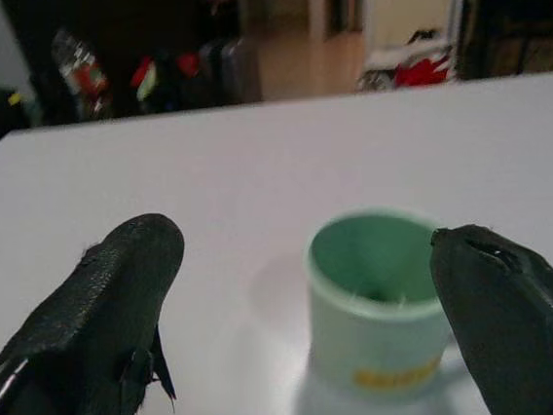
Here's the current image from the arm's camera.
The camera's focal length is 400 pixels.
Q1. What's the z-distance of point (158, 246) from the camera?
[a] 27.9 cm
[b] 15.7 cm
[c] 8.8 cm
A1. c

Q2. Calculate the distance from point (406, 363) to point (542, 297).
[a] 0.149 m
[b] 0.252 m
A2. a

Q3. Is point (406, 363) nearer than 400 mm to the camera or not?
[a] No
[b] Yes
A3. b

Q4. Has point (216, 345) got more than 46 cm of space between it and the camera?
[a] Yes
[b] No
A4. b

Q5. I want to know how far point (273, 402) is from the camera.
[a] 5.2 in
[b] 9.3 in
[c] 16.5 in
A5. b

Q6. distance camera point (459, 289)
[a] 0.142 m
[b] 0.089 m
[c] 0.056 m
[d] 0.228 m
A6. b

